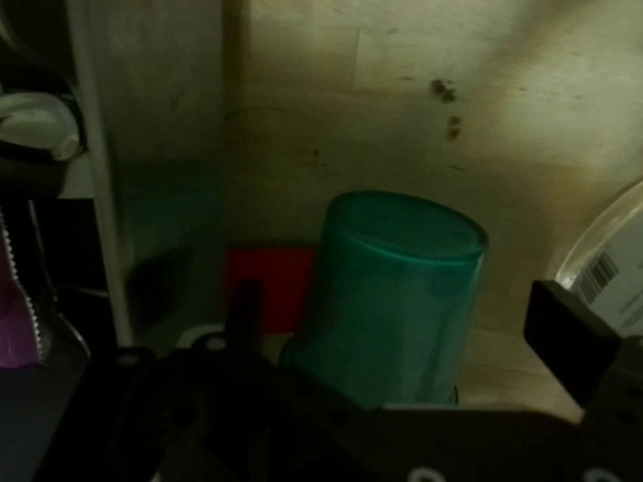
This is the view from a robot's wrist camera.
<question>So how far away from us is the spot at pixel <444, 100> in this picture, in centimetres? Reply in plain English.</question>
<answer>It's about 20.5 centimeters away.</answer>
<question>depth from camera for the spot at pixel <252, 41>
Answer in centimetres. Reply in plain English.</question>
<answer>That's 20.3 centimeters.</answer>
<question>From where this photo was taken, how far away is the spot at pixel <560, 130>, in centimetres? Reply in plain English.</question>
<answer>Looks like 20.5 centimeters.</answer>
